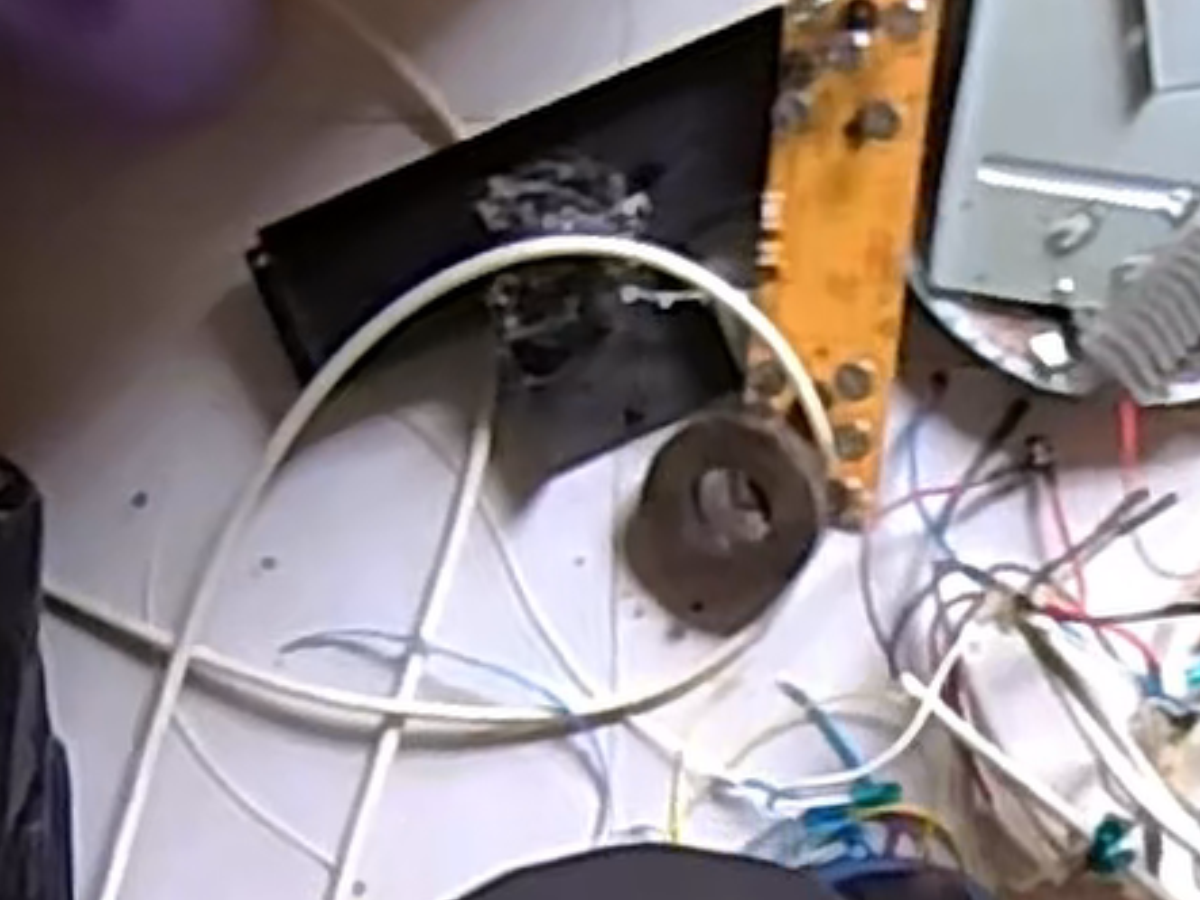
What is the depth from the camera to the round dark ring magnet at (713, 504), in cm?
71.5
